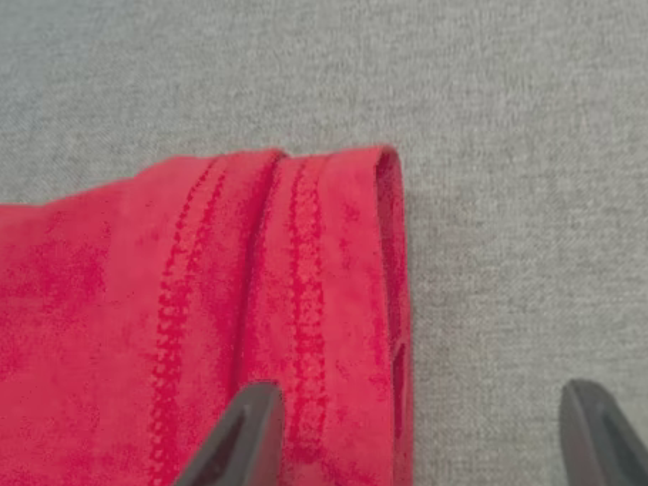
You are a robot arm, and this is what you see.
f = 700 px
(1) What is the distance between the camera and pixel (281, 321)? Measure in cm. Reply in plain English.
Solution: 12.2 centimeters.
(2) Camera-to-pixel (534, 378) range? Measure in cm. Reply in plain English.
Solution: Approximately 12.6 centimeters.
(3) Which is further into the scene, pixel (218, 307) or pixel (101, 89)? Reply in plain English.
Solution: I think pixel (101, 89).
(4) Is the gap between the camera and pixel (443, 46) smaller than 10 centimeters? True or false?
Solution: false
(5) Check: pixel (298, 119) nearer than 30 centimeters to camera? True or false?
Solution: true
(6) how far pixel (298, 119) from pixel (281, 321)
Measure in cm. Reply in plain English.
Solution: Roughly 7.3 centimeters in a straight line.
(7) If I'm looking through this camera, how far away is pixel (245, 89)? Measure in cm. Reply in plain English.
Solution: Pixel (245, 89) sits about 19.3 centimeters away.
